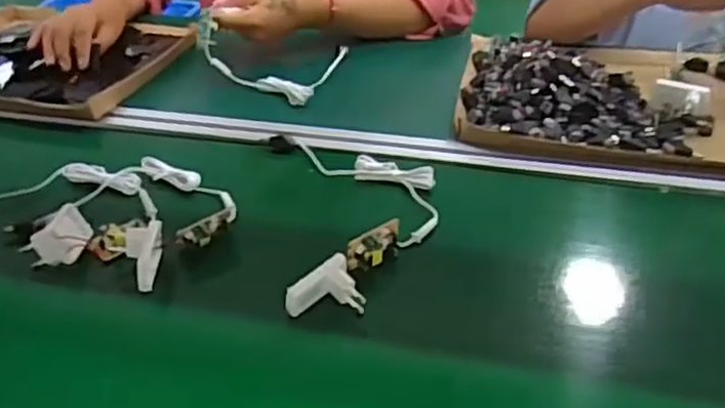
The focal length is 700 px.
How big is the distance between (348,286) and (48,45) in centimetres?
62.0

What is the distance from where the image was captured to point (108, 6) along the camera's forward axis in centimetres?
100.0

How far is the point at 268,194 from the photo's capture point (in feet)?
2.385

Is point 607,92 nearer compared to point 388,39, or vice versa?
point 607,92

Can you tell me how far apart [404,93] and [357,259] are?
0.513 m

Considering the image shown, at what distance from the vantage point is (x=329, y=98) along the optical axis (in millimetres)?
1031

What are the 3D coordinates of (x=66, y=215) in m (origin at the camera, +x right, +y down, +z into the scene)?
(-0.281, 0.011, 0.660)

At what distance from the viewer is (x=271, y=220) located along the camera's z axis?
2.305ft

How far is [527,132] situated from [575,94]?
0.099 metres

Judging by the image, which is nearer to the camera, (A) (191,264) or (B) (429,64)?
(A) (191,264)

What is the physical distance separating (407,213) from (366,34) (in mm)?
423

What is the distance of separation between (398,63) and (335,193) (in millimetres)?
402

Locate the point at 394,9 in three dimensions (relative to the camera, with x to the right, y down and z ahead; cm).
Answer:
(4.6, -27.9, 100.6)

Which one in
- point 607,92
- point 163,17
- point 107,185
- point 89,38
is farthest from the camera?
point 163,17

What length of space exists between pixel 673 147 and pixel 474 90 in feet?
0.759

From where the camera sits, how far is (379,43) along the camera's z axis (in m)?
1.039

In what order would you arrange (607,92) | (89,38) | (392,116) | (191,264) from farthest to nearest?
1. (392,116)
2. (89,38)
3. (607,92)
4. (191,264)

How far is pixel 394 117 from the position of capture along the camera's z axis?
107.8 cm

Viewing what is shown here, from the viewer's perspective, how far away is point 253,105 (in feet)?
3.510

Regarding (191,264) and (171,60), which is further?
(171,60)

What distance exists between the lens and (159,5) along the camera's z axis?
1237 millimetres

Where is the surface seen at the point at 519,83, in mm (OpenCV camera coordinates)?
(183, -140, 814)

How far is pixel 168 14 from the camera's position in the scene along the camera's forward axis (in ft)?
4.146
